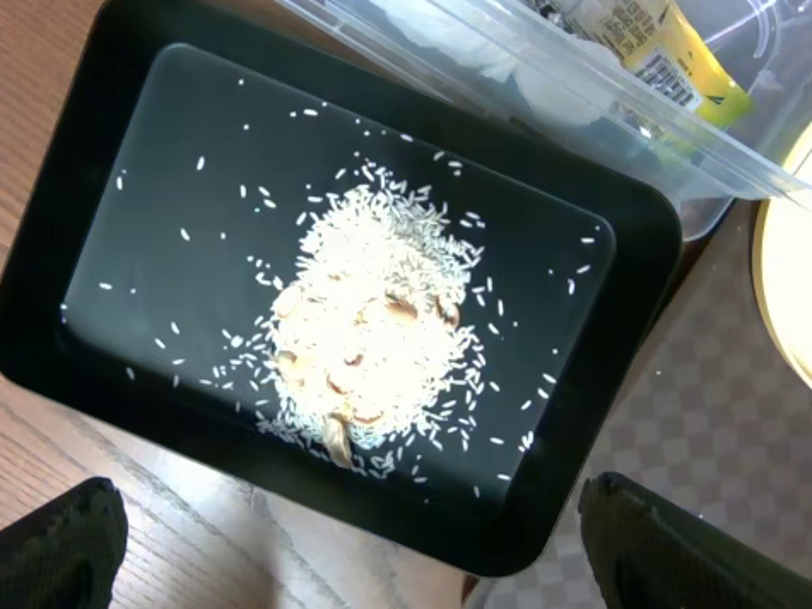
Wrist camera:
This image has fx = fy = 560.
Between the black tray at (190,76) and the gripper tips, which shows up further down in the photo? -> The gripper tips are further down in the photo.
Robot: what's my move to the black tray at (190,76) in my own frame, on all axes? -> Estimate: 78 mm left, 55 mm up and 227 mm forward.
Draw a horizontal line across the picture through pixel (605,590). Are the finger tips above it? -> Yes.
